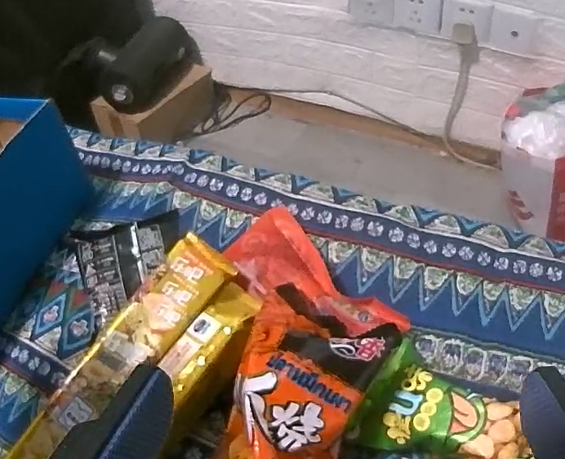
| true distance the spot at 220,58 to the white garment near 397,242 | Not in this picture. |
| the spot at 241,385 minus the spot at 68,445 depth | 176 millimetres. |
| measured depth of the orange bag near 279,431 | 246 millimetres. |
